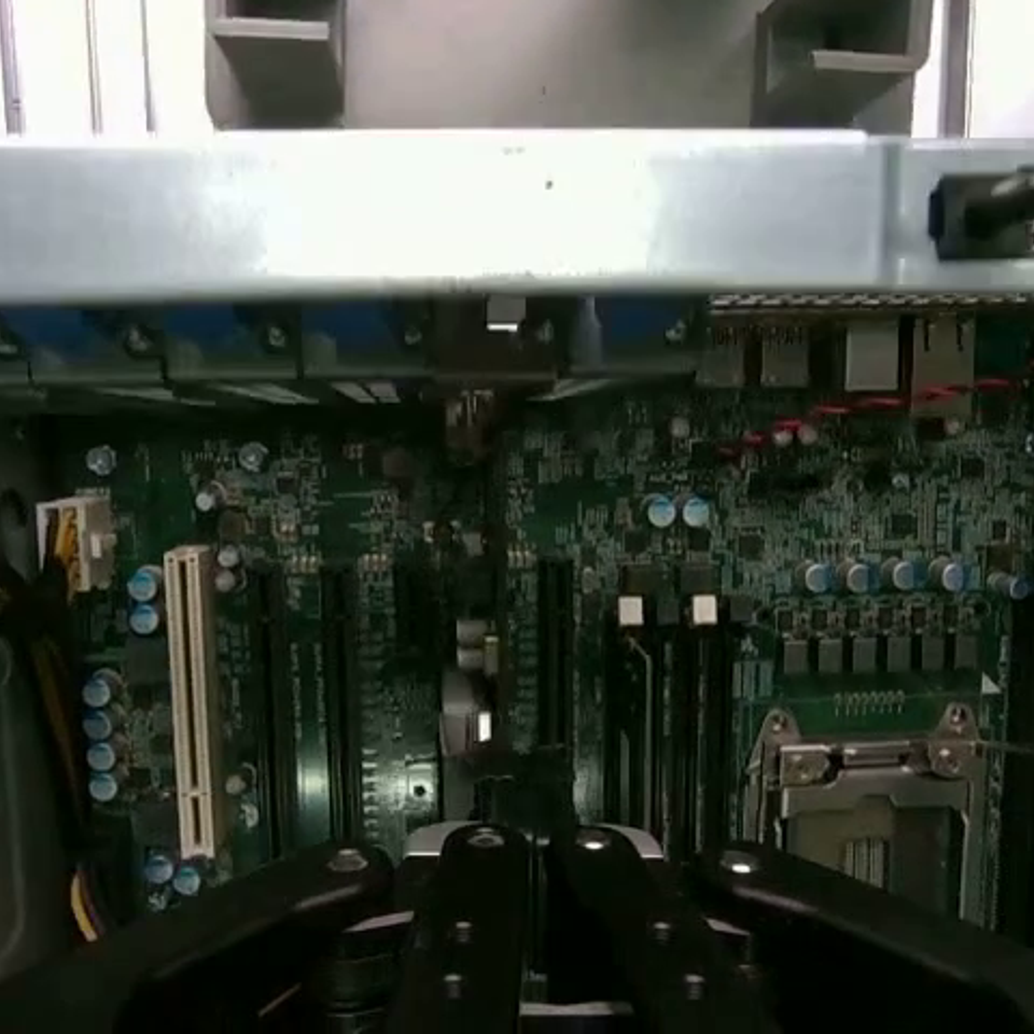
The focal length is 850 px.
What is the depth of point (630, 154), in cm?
8.9
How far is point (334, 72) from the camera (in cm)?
22.4
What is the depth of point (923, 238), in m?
0.092
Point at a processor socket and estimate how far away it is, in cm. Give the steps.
Pixel: (888, 813)
Opposite edges: (746, 813), (983, 813)
Size in the image = 983 - 746 = 237 px
Physical size ≈ 7.5 cm
Distance from the camera = focal length · physical size / size in the image = 850 · 7.5 / 237 = 26.9 cm
